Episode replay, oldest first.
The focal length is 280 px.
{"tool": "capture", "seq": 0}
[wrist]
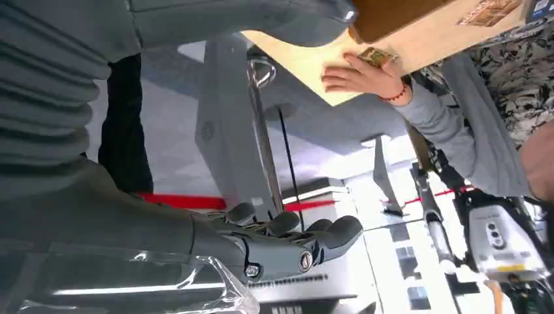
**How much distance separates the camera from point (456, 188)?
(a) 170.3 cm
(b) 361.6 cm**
(a)

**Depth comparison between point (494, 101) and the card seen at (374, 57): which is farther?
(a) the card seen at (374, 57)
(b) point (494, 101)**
(b)

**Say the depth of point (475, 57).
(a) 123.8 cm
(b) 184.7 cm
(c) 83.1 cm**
(c)

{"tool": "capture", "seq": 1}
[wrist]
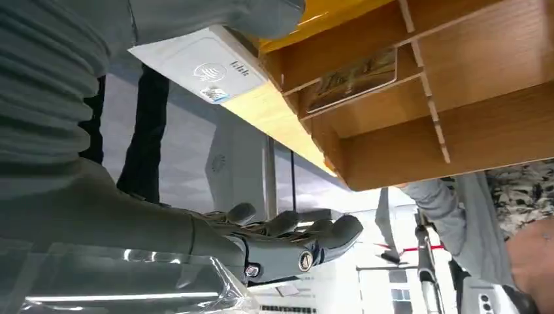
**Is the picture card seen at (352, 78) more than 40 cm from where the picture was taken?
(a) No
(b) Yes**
(a)

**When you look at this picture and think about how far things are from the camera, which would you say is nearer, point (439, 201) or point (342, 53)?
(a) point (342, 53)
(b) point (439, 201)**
(a)

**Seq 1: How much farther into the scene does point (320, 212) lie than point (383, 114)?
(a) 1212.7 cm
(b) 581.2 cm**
(b)

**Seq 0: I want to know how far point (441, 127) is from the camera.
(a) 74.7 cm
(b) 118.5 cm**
(a)

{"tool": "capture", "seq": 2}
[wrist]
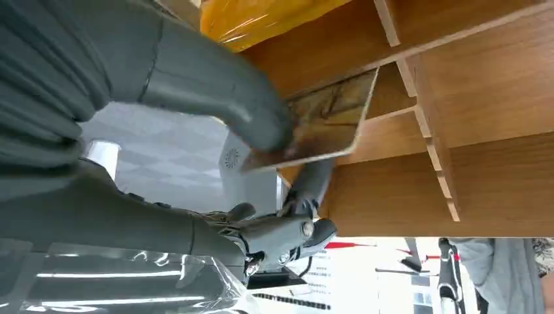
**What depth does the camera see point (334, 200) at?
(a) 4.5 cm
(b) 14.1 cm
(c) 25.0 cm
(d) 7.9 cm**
(c)

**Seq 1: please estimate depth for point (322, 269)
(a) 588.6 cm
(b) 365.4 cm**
(a)

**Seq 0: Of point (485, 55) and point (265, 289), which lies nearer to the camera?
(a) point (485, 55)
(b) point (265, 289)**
(a)

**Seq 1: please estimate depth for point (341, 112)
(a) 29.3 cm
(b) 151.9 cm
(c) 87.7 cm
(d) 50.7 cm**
(a)

